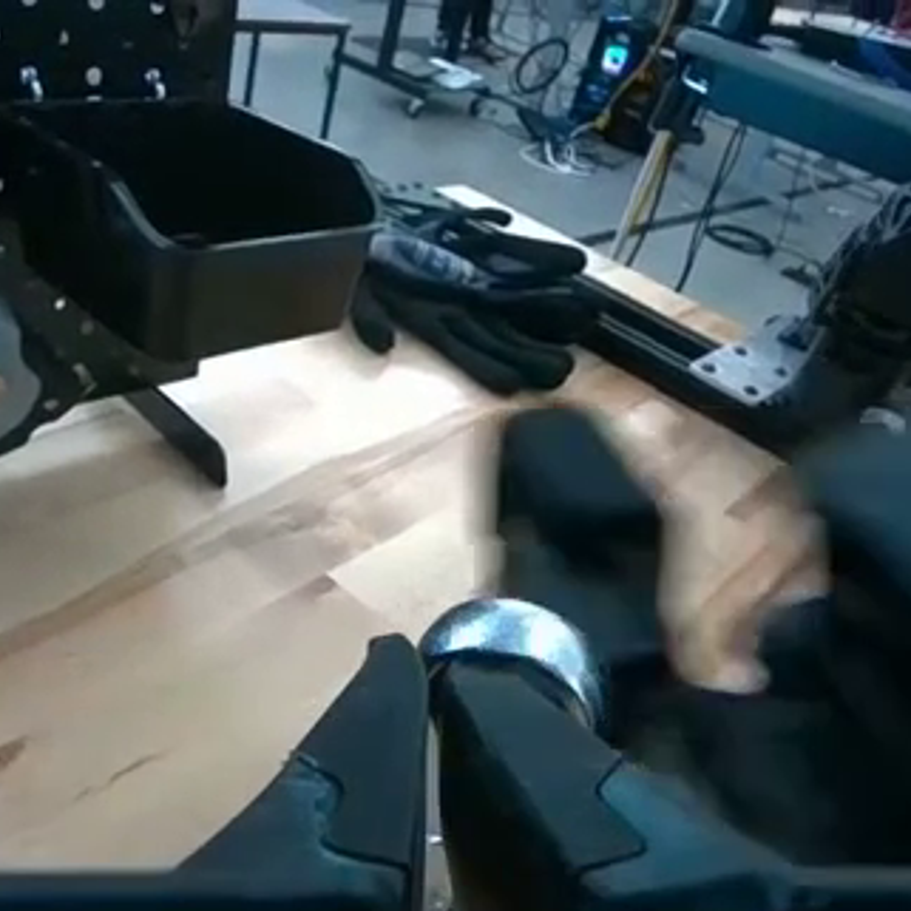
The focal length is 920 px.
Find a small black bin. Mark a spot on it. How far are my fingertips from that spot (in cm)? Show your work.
Where the fingertips would meet: at (431, 680), depth ≈ 11.0 cm
Small black bin: at (197, 214), depth ≈ 36.8 cm
Ahead = object depth − fingertip depth = 36.8 − 11.0 = 25.8 cm
Right of the fingertips ≈ -7.0 cm
Down from the fingertips ≈ -14.1 cm
Total distance = √(ahead² + right² + down²) = √(25.8² + (-7.0)² + (-14.1)²) = 30.2 cm
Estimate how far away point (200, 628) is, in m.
0.354
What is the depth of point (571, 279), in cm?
61.9
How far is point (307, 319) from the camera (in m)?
0.315
